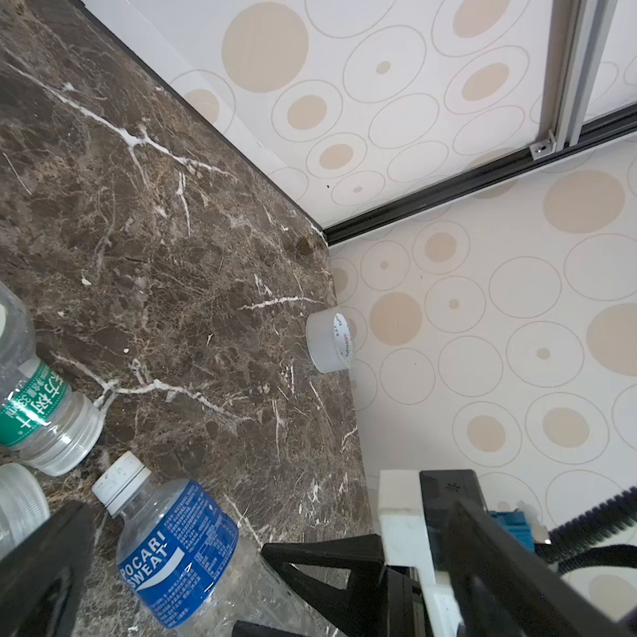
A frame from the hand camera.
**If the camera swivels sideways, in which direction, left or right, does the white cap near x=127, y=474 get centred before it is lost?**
left

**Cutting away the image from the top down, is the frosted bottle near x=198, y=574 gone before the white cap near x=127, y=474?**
no

